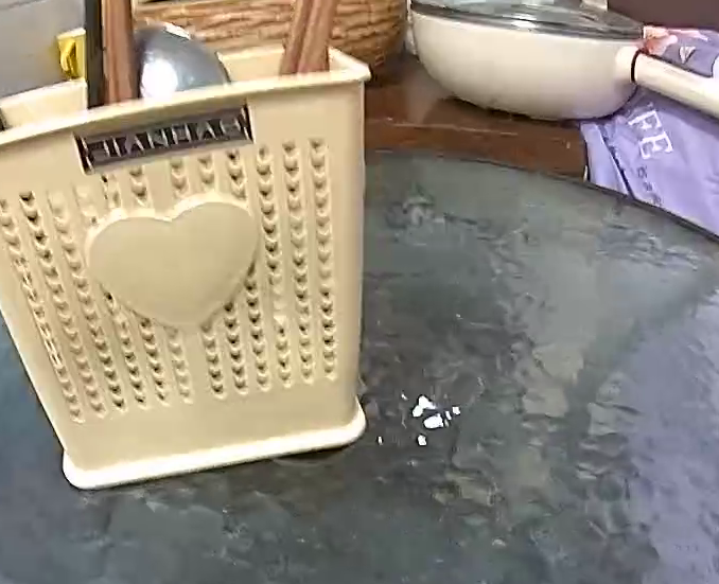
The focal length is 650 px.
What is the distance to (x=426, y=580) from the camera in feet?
0.720

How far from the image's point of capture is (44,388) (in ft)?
0.747

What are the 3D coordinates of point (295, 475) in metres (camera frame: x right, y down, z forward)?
(-0.026, 0.076, 0.265)

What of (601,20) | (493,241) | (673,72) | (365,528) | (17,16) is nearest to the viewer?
(365,528)

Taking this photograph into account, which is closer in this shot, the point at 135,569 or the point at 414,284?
the point at 135,569

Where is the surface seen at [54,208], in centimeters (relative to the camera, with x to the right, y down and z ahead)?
(-9.4, -3.0, 19.1)

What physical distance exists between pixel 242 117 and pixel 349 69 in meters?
0.047

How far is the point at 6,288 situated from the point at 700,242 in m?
0.487

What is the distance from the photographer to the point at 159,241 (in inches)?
8.18

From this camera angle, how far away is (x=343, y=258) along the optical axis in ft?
0.769

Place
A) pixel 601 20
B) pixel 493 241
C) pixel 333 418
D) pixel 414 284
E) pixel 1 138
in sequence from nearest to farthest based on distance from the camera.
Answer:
pixel 1 138 < pixel 333 418 < pixel 414 284 < pixel 493 241 < pixel 601 20

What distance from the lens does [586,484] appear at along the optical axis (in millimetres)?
261

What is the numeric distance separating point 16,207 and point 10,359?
19.4 cm

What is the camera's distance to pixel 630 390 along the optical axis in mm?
318

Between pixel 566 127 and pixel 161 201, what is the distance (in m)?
0.619

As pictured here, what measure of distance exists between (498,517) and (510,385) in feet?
0.285

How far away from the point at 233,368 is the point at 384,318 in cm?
13.9

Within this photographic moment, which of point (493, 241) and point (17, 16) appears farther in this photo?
point (17, 16)

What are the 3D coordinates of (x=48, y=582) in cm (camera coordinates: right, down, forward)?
(-11.7, 10.9, 21.0)

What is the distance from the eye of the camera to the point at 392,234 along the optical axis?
0.464 m

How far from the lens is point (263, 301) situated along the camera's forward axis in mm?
235

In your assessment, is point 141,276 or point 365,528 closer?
point 141,276

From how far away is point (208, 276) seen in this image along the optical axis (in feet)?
0.723
